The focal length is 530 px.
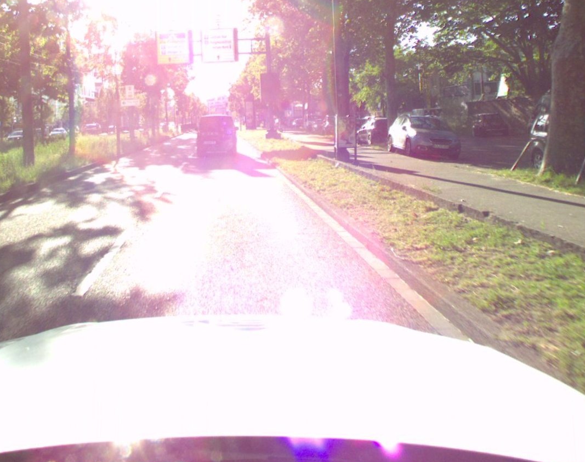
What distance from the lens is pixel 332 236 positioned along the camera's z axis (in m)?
7.28

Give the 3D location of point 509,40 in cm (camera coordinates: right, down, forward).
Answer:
(1257, -1112, 3180)

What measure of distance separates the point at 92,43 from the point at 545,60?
34312 millimetres

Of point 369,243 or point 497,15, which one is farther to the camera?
point 497,15

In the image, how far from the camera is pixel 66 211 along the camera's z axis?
896 centimetres

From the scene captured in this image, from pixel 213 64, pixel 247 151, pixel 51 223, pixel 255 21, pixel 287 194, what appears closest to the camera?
pixel 51 223

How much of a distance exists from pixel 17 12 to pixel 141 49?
17.8 meters

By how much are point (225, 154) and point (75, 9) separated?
967 centimetres

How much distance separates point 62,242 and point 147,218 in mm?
1778

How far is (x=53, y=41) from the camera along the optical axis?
17696 millimetres

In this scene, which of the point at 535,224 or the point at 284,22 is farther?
the point at 284,22

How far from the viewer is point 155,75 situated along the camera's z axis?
125ft

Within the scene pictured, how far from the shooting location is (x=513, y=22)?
3153 centimetres

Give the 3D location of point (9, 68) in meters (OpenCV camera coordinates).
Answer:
(-21.83, -11.93, 36.74)

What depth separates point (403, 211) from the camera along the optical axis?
320 inches

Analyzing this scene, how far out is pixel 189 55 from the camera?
3314 centimetres

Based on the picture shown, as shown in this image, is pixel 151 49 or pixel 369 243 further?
pixel 151 49

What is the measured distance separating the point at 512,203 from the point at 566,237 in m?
2.50

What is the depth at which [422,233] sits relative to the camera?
6.57 metres

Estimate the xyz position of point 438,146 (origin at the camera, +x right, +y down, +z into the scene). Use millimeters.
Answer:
(4748, -2863, 18506)

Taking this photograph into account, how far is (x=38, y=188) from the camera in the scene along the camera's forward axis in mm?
11893

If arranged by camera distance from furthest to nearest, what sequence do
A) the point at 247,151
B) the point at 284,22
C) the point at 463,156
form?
1. the point at 284,22
2. the point at 247,151
3. the point at 463,156

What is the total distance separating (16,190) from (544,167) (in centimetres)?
1062
